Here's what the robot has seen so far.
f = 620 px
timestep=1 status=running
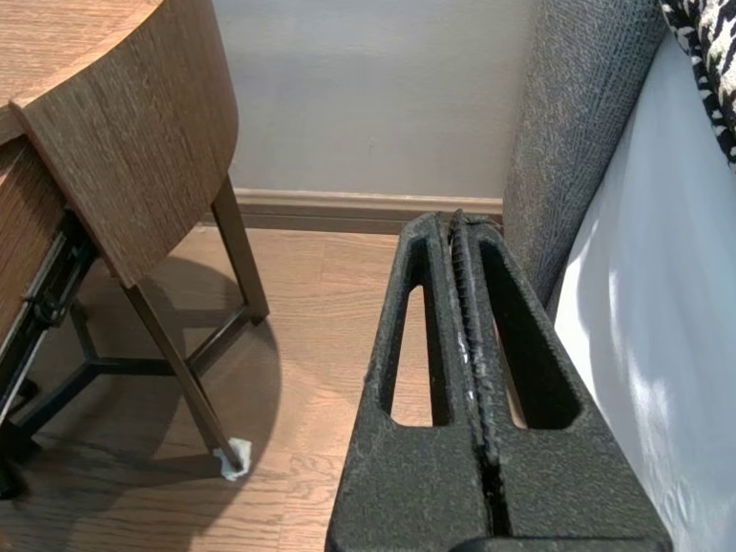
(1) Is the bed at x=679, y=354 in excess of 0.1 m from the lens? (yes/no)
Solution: yes
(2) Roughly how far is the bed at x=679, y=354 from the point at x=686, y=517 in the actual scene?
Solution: roughly 0.071 m
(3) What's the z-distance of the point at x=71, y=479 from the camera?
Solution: roughly 0.766 m
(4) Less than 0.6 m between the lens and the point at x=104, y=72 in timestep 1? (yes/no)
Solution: yes
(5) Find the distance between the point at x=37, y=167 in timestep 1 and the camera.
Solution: roughly 0.308 m
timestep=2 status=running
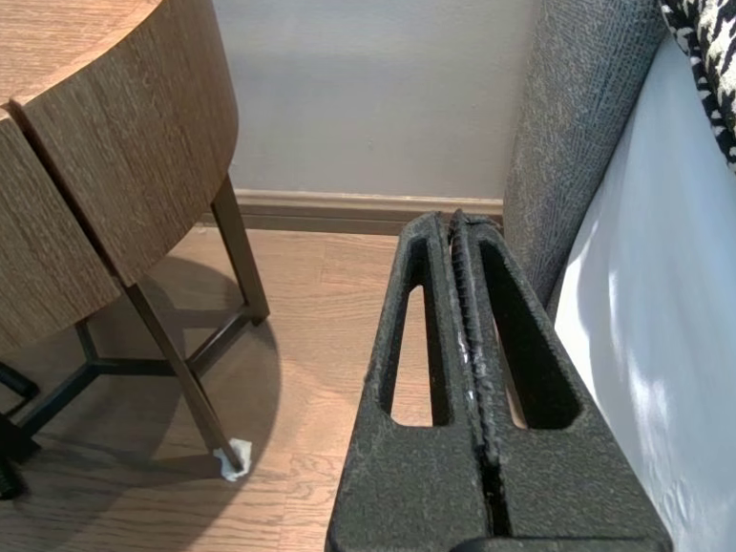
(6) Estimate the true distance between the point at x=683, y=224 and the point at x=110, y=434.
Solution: roughly 0.743 m
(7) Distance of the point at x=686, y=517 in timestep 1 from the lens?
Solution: roughly 0.274 m
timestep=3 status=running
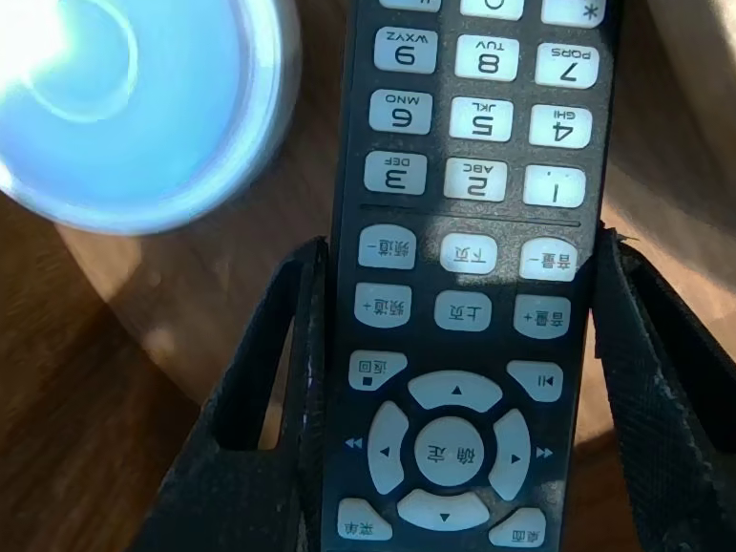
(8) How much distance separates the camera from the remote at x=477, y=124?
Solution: roughly 0.097 m
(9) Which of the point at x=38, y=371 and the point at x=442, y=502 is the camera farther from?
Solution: the point at x=38, y=371
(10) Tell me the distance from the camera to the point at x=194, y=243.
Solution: roughly 0.195 m
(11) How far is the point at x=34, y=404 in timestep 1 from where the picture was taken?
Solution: roughly 0.831 m
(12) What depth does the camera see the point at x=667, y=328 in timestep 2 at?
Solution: roughly 0.288 m
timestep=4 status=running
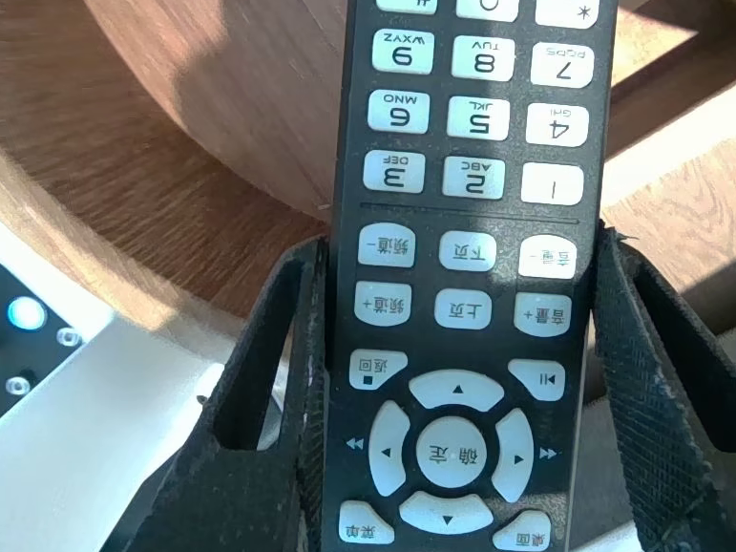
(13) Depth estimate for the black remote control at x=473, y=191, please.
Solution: roughly 0.109 m
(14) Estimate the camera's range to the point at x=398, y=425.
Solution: roughly 0.114 m
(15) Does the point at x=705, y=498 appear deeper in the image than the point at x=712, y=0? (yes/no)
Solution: no
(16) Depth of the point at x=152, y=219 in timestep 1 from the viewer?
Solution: roughly 0.375 m
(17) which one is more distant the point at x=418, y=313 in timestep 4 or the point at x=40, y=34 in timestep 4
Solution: the point at x=40, y=34 in timestep 4
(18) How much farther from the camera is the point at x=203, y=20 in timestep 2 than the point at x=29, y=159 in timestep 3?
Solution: 0.232 m
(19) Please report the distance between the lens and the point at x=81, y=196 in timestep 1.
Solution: roughly 0.325 m
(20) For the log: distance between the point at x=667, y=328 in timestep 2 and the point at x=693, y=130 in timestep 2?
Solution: roughly 0.091 m
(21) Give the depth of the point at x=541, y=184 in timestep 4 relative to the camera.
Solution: roughly 0.110 m
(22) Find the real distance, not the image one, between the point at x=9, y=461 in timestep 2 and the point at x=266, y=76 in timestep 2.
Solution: roughly 0.563 m
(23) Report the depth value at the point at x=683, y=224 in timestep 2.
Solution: roughly 0.274 m
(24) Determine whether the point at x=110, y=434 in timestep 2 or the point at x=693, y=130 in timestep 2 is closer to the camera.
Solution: the point at x=693, y=130 in timestep 2
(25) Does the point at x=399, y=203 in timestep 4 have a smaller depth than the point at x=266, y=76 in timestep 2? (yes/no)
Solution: yes
